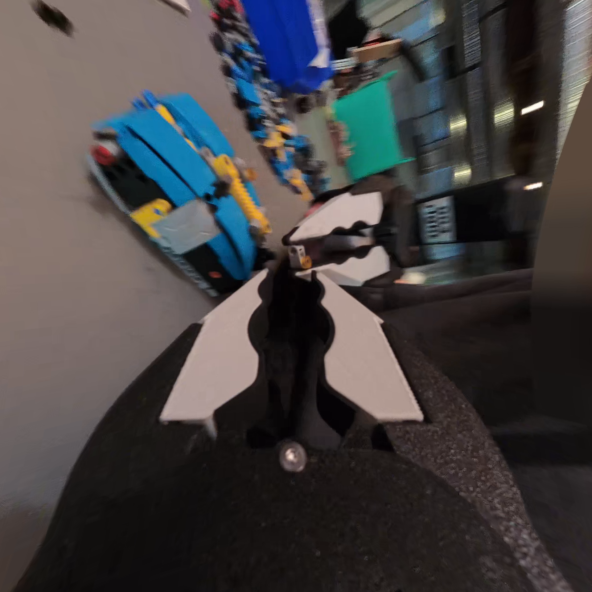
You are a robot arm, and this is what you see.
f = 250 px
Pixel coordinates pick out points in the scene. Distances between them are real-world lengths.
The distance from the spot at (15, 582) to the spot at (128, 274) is 5.1 in.
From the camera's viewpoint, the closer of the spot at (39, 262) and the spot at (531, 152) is the spot at (39, 262).
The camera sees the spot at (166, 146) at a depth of 4.9 in.
